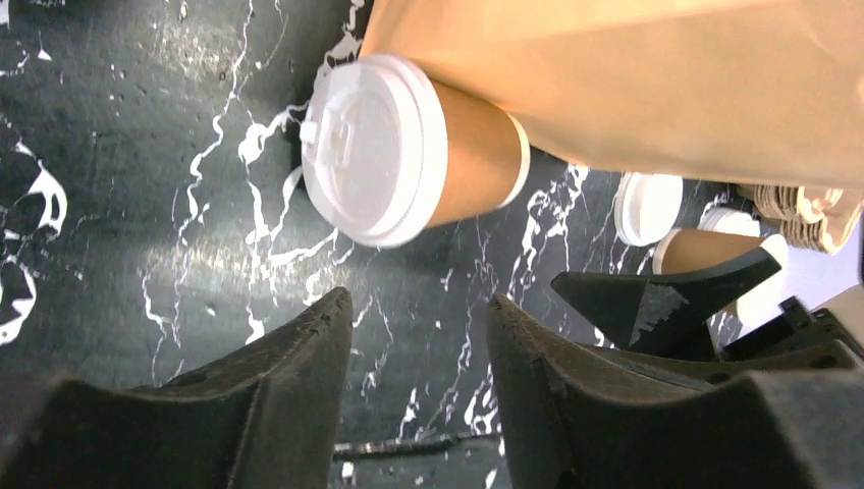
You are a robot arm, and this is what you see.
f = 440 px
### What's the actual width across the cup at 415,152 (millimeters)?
109 millimeters.

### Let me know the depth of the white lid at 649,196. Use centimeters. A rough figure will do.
40 centimeters.

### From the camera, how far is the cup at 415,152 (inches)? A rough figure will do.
7 inches.

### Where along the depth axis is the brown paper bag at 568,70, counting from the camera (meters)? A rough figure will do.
0.17 meters.

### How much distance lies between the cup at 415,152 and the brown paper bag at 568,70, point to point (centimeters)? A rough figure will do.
7 centimeters.

